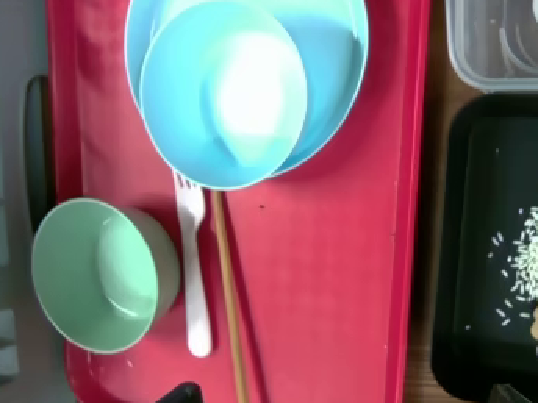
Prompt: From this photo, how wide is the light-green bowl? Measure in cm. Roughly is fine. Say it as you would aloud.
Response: twelve centimetres

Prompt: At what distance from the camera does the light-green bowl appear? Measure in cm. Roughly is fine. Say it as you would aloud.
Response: forty-two centimetres

